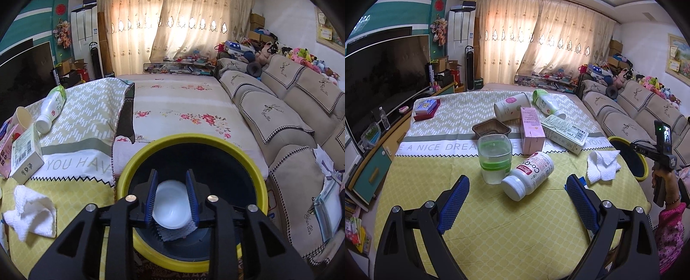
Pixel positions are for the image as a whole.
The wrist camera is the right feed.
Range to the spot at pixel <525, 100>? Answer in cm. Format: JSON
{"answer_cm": 33.2}

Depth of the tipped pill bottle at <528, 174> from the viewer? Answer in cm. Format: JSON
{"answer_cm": 18.1}

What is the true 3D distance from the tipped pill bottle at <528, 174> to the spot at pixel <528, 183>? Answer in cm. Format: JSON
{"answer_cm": 1.2}

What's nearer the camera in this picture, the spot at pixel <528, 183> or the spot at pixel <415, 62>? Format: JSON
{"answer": "spot at pixel <528, 183>"}

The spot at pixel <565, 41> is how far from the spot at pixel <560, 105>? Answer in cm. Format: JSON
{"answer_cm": 262.2}

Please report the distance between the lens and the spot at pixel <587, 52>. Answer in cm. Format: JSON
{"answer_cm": 207.1}

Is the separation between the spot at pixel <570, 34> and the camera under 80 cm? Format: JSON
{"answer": false}

